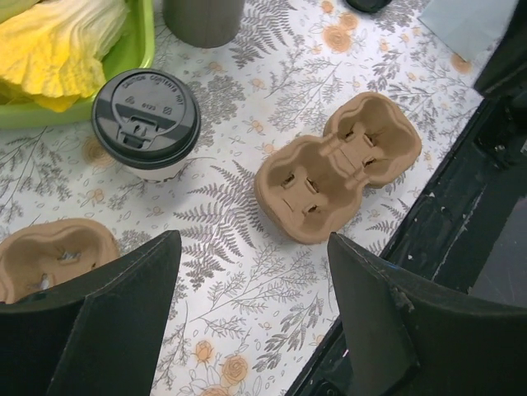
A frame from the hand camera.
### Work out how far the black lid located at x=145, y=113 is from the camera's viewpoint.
265 millimetres

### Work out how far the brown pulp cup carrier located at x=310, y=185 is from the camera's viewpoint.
387 millimetres

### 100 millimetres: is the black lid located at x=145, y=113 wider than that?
no

